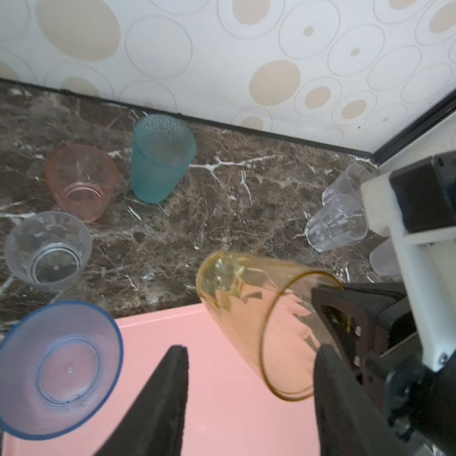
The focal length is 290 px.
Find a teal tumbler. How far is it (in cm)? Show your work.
Position in the image: (165, 136)
Edge pixels: (158, 202), (167, 116)
Apparent size = sqrt((167 - 158)^2 + (202 - 116)^2) = 86 px
True size ≈ 12.1 cm
Distance = focal length * true size / apparent size = 290 * 12.1 / 86 = 40.8 cm
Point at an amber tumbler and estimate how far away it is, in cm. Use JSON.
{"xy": [267, 281], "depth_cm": 22.0}
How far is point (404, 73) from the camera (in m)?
0.607
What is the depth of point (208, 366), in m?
0.377
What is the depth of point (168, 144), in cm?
38.9
